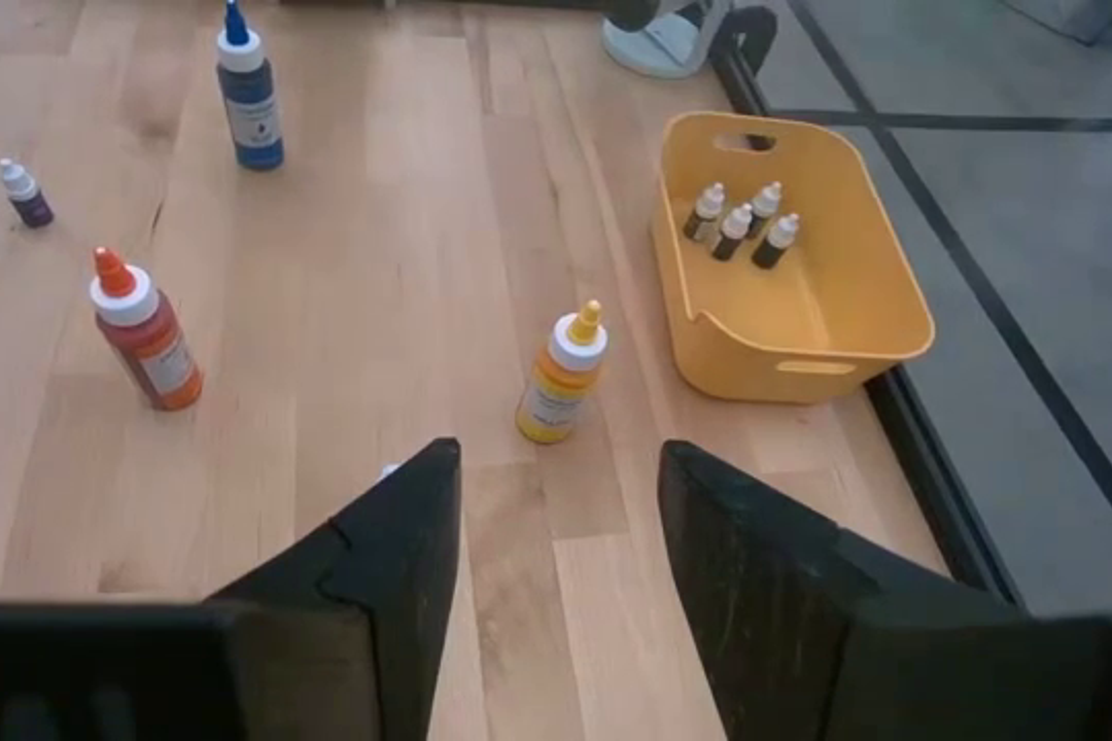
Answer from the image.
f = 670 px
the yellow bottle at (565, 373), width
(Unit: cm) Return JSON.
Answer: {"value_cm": 3.1}
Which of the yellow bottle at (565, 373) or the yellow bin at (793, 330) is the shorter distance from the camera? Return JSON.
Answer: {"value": "yellow bottle"}
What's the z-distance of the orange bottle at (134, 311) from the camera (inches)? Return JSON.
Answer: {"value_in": 12.4}
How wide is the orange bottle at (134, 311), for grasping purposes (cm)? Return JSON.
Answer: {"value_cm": 3.5}
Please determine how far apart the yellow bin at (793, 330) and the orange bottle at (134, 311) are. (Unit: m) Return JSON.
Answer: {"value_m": 0.417}
